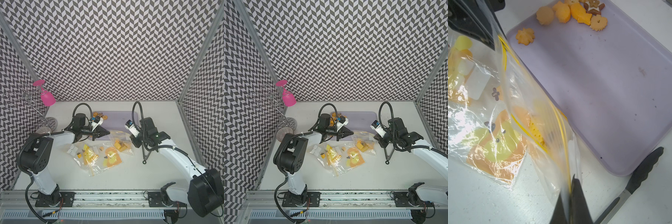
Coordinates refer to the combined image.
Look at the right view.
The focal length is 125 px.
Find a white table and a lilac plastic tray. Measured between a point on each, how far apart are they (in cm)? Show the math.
White table: at (452, 194), depth ≈ 22.2 cm
Lilac plastic tray: at (617, 87), depth ≈ 27.7 cm
Gap across the image ≈ 37.0 cm
Depth gap = 27.7 - 22.2 = 5.5 cm
Total distance = √(gap across the image² + depth gap²) = √(37.0² + 5.5²) = 37.4 cm
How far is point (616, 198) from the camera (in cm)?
21.9
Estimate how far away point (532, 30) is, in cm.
31.5
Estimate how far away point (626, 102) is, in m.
0.27
